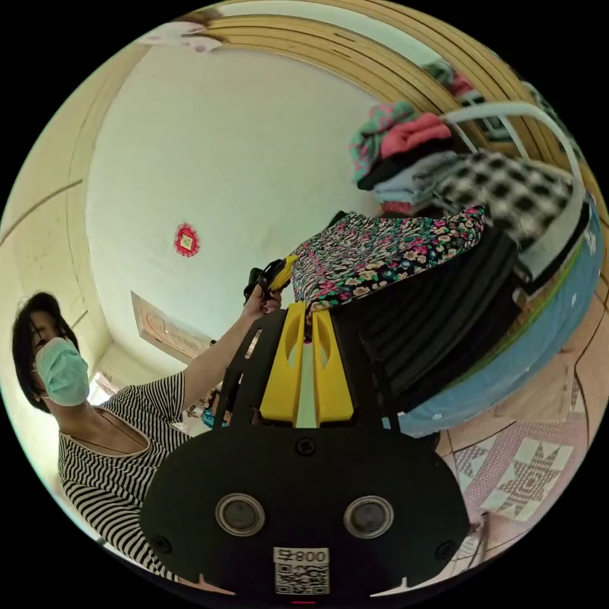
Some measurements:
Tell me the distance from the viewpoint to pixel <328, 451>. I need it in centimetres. 4.3
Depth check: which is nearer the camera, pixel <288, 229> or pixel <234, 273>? pixel <288, 229>
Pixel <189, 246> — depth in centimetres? 109.9
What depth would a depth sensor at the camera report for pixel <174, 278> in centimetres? 129.5
